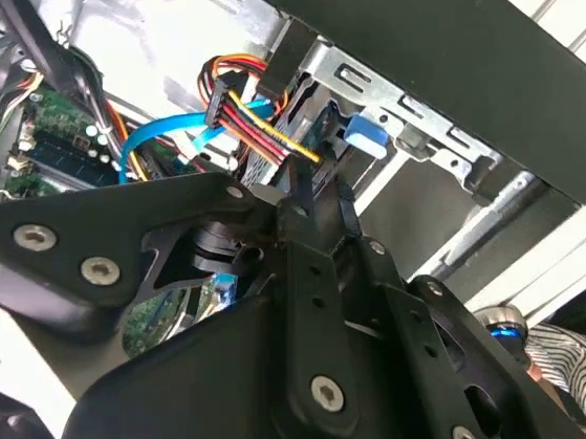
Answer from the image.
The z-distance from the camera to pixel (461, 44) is 0.124 m.
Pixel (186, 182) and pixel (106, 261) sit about 0.036 m from each other.
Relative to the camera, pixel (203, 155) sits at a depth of 0.332 m.
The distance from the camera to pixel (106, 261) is 0.071 m.
